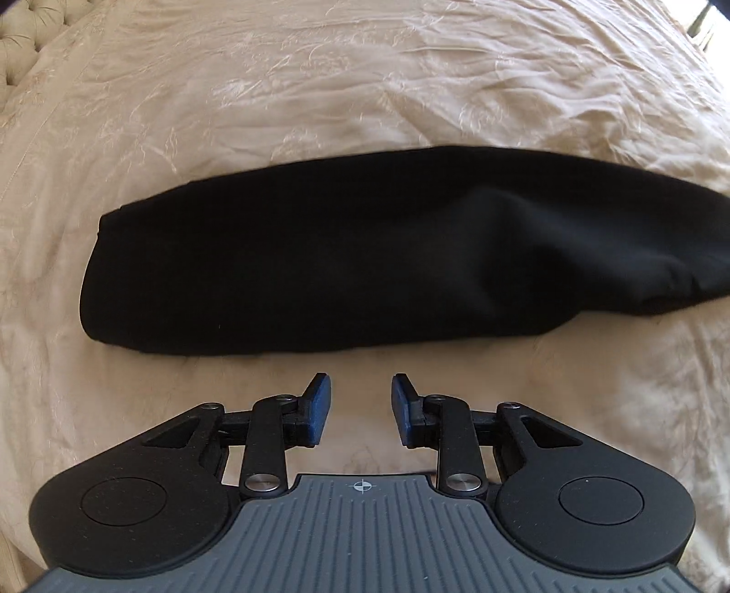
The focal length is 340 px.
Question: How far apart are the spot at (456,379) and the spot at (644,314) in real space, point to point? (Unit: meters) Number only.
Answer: 0.154

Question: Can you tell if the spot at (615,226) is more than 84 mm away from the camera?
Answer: Yes.

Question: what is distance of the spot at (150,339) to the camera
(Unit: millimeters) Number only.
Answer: 199

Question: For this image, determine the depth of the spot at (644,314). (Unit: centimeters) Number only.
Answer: 18.1

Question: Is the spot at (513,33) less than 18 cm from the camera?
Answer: No.

